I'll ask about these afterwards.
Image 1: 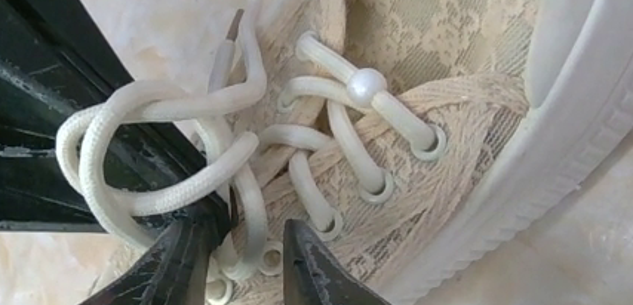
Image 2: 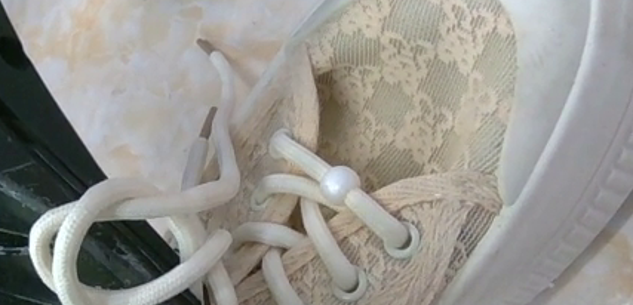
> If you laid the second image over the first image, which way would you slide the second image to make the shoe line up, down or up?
up
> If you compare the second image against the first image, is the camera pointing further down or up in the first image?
down
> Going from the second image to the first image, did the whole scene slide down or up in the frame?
up
